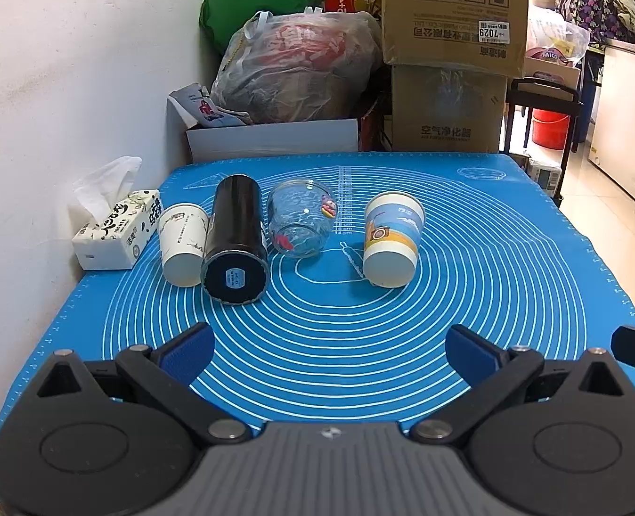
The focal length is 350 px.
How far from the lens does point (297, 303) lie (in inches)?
13.60

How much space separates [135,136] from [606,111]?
7.694 feet

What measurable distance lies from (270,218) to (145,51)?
456 millimetres

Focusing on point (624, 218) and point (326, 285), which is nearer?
point (326, 285)

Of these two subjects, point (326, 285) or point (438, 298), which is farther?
point (326, 285)

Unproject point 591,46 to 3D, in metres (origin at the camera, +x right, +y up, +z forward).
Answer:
(1.616, 1.240, 1.316)

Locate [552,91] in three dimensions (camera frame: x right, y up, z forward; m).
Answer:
(0.519, 0.367, 0.589)

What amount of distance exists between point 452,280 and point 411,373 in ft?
0.415

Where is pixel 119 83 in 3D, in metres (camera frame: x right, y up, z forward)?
(-0.333, 0.284, 0.464)

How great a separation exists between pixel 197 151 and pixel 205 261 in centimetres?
47.8

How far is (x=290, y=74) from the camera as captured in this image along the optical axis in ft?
2.097

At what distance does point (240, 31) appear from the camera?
67.2 centimetres

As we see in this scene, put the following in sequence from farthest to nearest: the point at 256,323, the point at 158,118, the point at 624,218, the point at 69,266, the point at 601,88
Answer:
the point at 601,88 > the point at 624,218 > the point at 158,118 > the point at 69,266 > the point at 256,323

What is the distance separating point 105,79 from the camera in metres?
0.428

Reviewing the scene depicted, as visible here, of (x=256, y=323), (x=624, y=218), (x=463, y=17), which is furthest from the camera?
(x=624, y=218)

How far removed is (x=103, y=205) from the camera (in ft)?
1.335

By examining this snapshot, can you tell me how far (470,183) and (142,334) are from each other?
512 mm

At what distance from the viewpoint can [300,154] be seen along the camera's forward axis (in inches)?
26.24

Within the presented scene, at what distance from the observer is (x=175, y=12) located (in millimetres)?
588

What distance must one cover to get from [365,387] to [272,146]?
529 millimetres

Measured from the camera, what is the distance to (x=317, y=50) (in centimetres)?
62.2

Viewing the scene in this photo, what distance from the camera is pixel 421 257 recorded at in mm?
385

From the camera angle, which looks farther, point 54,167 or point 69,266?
point 69,266
